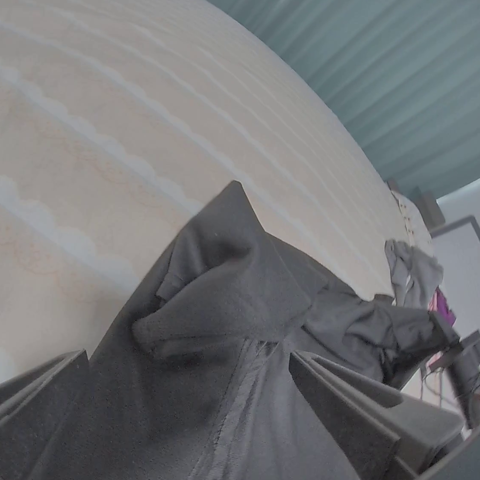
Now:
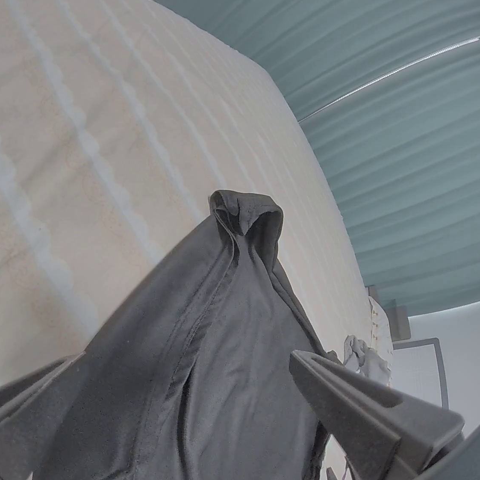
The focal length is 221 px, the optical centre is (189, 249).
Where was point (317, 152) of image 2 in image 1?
[285, 55]
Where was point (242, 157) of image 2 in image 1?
[184, 74]
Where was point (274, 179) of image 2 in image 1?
[239, 88]
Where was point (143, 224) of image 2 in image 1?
[43, 211]
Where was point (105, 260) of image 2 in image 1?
[1, 288]
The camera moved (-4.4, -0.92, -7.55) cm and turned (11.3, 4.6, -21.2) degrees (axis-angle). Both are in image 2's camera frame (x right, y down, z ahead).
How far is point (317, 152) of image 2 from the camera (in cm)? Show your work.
Match in image 1: (285, 55)
Lens distortion: too large to triangulate
Depth by eye ≈ 125.3 cm
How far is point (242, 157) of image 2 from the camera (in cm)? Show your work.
Match in image 1: (184, 74)
Lens distortion: too large to triangulate
Depth by eye ≈ 35.2 cm
